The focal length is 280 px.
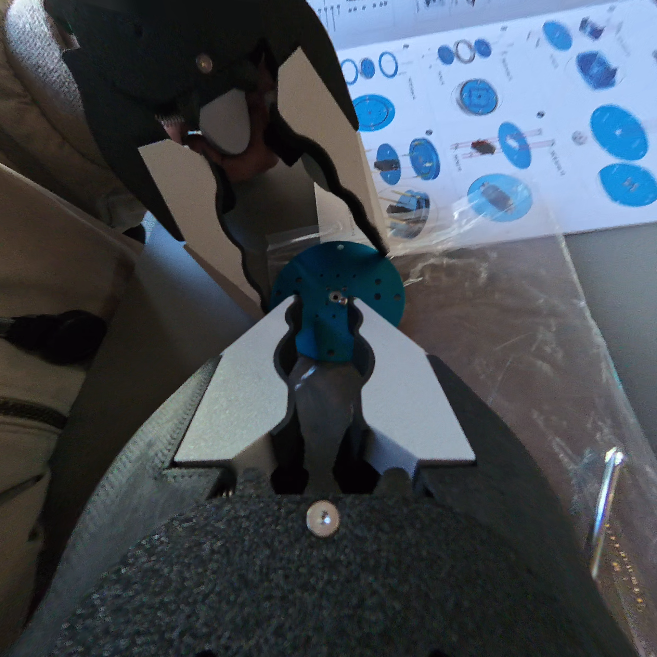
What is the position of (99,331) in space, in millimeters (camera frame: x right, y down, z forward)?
(-144, 2, 174)

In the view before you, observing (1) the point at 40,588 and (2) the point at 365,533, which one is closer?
(2) the point at 365,533

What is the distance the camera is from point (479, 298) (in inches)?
6.43

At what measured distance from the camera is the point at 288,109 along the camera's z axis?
12.5cm

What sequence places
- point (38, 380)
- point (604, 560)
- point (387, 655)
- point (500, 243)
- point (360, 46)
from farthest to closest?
1. point (360, 46)
2. point (500, 243)
3. point (38, 380)
4. point (604, 560)
5. point (387, 655)

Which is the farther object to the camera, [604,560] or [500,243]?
[500,243]

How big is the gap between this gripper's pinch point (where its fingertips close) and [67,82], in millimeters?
195

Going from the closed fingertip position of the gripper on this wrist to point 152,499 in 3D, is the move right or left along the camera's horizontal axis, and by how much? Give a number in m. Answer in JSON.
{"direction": "left", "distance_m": 0.035}

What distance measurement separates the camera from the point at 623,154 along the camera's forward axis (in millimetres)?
185

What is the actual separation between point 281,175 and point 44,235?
14.9cm

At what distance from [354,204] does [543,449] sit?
157 millimetres

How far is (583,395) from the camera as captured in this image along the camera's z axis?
142 mm

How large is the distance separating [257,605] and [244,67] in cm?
17.0

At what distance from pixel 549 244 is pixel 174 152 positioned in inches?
8.28

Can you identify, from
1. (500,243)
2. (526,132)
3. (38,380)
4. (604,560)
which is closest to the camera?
(604,560)

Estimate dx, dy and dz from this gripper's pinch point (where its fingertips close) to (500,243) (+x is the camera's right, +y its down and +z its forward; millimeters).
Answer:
(109, -39, 21)

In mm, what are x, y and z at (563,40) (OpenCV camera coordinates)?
(187, -229, 219)

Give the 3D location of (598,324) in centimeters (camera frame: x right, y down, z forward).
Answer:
(15.0, -0.2, 15.3)

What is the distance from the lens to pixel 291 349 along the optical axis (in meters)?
0.105

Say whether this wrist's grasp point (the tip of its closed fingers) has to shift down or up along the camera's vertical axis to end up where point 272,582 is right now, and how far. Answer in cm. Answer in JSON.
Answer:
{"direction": "down", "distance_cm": 5.4}

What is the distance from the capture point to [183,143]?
15.5cm

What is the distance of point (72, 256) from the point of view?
0.167 m

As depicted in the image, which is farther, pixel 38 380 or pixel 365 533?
pixel 38 380

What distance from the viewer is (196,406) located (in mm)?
76

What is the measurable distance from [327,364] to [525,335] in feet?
0.368

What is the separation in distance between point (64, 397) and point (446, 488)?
20.1 cm

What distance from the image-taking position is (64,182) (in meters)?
0.206
